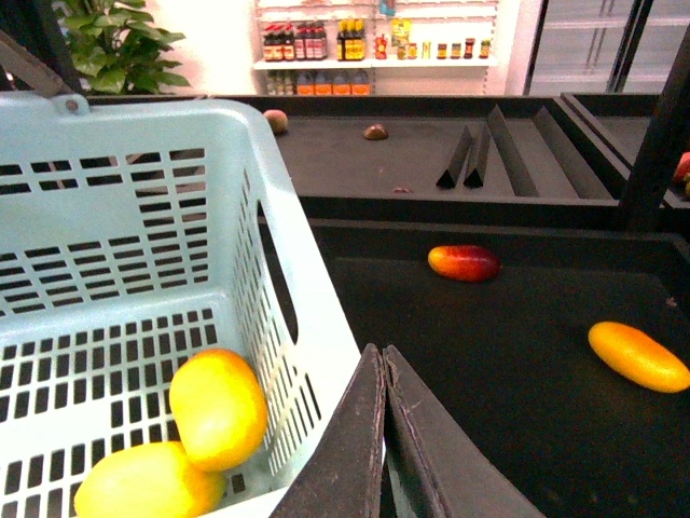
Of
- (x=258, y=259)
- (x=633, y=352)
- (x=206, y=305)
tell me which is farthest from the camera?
(x=633, y=352)

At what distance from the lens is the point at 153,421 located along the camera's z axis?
0.351 metres

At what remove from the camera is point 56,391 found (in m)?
0.358

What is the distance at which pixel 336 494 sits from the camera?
0.059 m

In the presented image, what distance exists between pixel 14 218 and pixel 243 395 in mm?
214

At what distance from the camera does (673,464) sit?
48.5 cm

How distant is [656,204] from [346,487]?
2.929 feet

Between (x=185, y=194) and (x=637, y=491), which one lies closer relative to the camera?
(x=185, y=194)

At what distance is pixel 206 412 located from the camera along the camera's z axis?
0.292 meters

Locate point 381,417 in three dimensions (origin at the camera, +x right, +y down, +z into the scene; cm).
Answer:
(0.6, 2.7, 7.5)

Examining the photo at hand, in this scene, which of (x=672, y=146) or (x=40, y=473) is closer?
(x=40, y=473)

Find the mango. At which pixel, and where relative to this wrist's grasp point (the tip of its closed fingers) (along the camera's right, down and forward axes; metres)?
(218, 406), offset (-0.095, 0.075, 0.194)

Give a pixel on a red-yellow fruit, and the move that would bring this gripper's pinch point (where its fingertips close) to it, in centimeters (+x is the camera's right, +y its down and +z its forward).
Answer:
(464, 262), offset (19.9, -2.5, 64.7)

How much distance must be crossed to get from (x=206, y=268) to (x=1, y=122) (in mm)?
198

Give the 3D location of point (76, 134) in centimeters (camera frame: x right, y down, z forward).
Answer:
(-18.4, -8.9, 29.0)

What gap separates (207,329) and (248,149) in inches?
7.53

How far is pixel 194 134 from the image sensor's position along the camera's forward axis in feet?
1.048

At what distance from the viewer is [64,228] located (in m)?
0.333

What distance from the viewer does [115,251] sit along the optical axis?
366 mm

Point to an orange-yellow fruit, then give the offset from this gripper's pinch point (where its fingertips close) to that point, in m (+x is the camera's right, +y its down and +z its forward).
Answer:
[638, 357], offset (0.374, 0.099, 0.454)
